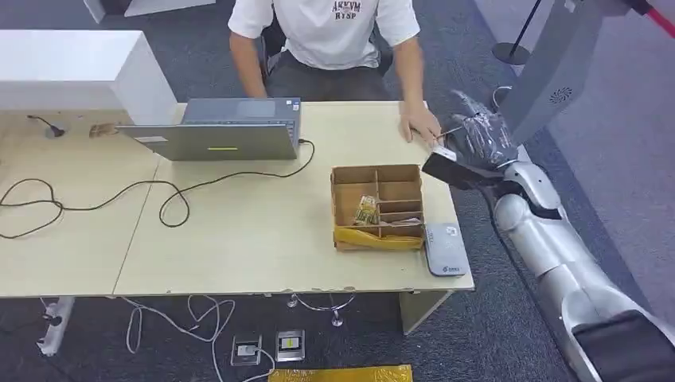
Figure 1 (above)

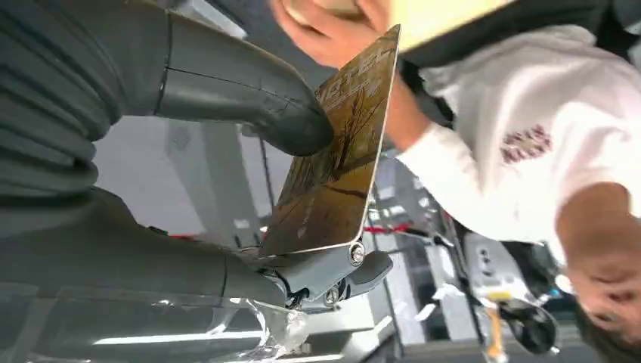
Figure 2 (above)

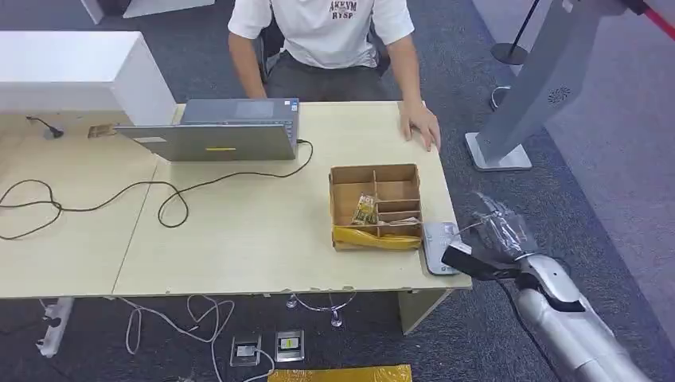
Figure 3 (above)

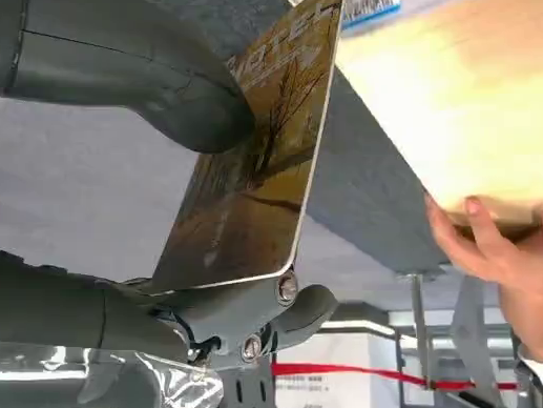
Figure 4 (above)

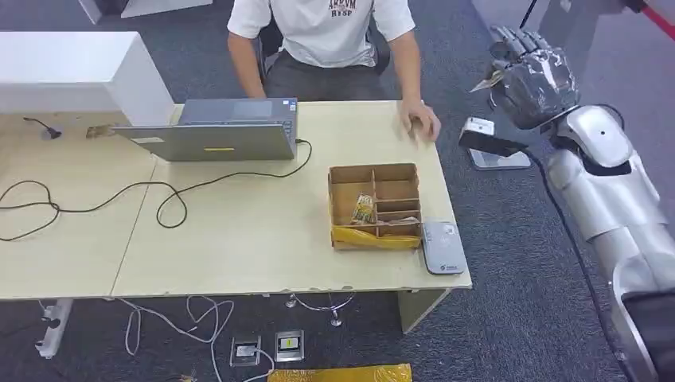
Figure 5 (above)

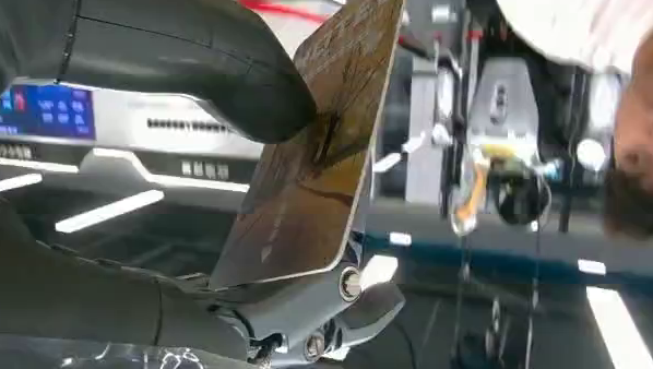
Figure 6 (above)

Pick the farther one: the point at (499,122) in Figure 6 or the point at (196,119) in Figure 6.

the point at (196,119) in Figure 6

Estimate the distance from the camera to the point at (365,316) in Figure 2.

~17.1 ft

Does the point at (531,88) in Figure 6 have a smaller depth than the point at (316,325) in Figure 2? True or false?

true

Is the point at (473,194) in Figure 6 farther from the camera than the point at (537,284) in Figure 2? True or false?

true

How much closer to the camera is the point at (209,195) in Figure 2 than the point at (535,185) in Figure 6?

2.3 ft

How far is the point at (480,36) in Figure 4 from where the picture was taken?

~0.7 ft

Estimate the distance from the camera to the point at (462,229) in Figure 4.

~1.5 ft

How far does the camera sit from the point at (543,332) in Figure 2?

~5.1 ft

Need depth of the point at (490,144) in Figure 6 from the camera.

~5.7 ft

